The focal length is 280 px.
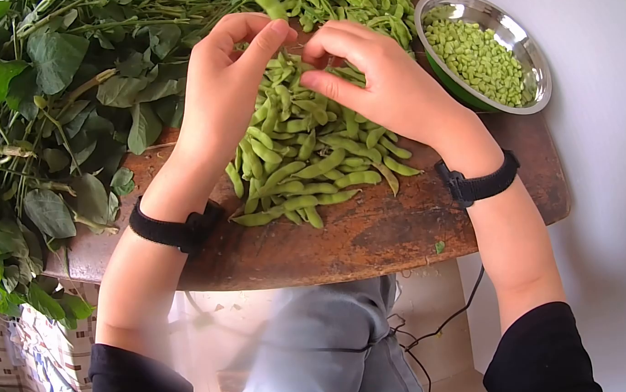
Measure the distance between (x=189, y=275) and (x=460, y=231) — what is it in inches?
11.96

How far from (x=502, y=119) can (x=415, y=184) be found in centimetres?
18.4

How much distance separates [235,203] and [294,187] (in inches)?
2.79

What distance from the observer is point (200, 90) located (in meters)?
0.17

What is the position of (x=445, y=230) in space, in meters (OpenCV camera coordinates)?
(0.147, 0.041, 0.285)

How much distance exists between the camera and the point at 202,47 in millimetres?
169

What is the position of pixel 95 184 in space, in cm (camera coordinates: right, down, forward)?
(-28.5, -0.7, 28.6)

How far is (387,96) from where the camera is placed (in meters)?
0.19

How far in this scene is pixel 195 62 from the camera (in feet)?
0.56

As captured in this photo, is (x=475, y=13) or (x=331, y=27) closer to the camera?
(x=331, y=27)

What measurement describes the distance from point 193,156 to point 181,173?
0.01 m

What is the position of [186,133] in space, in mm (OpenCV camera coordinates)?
(-89, -42, 179)

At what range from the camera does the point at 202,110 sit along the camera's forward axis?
6.86 inches

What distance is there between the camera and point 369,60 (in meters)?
0.18

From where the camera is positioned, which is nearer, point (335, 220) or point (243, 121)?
point (243, 121)

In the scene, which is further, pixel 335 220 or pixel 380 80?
pixel 335 220

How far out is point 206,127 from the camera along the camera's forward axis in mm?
176

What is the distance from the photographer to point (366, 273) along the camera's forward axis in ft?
0.91

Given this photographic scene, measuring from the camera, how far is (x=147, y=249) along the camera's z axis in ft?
0.64

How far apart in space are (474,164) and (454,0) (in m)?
0.26

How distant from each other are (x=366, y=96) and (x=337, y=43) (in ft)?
0.15
